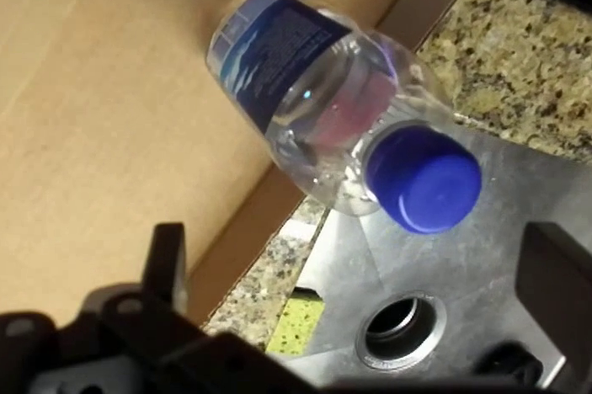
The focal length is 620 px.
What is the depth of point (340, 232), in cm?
61.7
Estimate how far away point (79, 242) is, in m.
0.380
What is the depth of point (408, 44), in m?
0.340
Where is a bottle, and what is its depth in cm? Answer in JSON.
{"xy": [340, 98], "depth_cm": 22.3}
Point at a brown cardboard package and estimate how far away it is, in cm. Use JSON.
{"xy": [78, 142], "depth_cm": 35.0}
